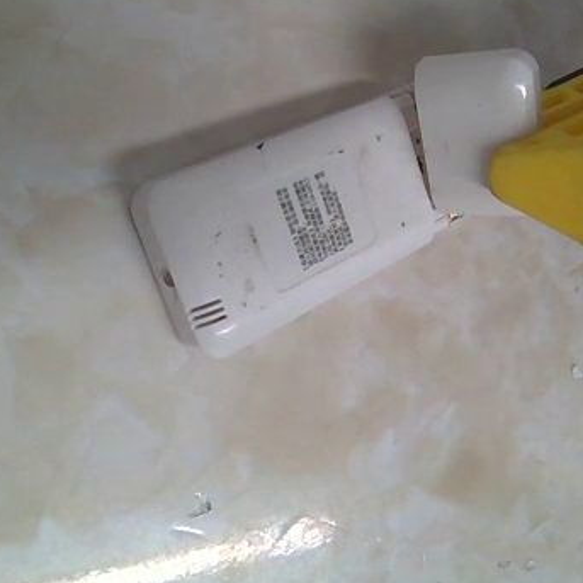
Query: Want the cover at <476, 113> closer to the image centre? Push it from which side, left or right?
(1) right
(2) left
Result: (1)
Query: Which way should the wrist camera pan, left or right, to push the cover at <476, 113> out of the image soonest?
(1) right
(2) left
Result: (2)
